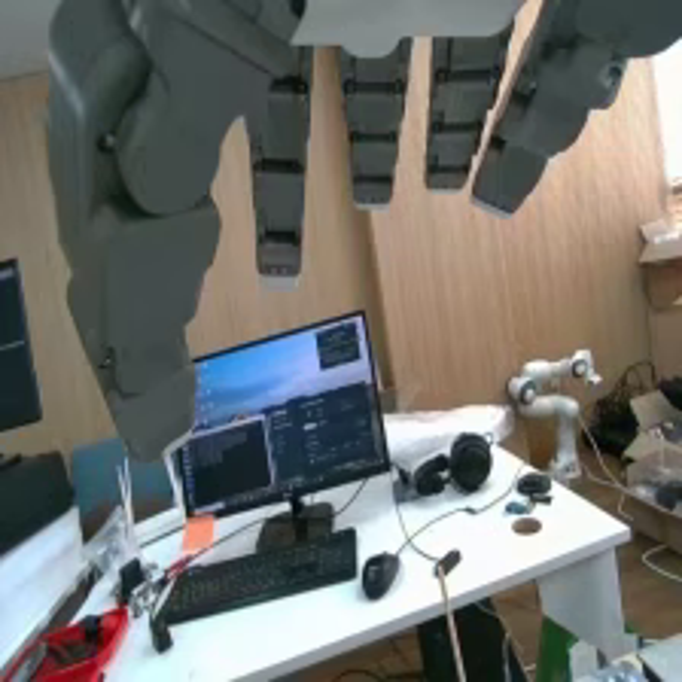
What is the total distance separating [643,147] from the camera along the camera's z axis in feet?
9.57

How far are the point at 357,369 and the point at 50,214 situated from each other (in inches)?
98.98

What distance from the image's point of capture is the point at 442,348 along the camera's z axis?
262.5cm

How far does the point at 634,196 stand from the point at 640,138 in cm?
31.0

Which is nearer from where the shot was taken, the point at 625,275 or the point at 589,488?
the point at 589,488

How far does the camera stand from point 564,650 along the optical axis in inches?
44.01

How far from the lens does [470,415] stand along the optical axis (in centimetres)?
121.5

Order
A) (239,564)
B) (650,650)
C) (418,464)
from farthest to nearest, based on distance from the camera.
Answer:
(418,464)
(239,564)
(650,650)

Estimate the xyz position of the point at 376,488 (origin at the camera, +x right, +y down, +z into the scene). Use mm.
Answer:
(88, 324, 1202)

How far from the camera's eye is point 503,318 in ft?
8.92

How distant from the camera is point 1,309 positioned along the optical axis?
104.9cm

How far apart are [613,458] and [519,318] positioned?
35.71 inches

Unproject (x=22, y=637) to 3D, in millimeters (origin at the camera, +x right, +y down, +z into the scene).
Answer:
(-752, 524, 968)

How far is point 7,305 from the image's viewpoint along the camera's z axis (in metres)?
1.05

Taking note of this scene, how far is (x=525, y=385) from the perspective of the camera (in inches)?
97.62

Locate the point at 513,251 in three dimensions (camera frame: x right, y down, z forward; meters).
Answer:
(1.103, -0.439, 2.740)

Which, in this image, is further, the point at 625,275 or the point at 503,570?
the point at 625,275

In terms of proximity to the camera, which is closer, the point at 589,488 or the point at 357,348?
the point at 357,348

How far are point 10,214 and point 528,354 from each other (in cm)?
336.8

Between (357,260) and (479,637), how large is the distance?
6.630ft

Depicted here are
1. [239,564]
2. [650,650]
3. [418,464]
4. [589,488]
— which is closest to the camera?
[650,650]

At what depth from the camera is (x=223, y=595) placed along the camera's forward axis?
881mm

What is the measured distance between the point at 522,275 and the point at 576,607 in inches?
87.12
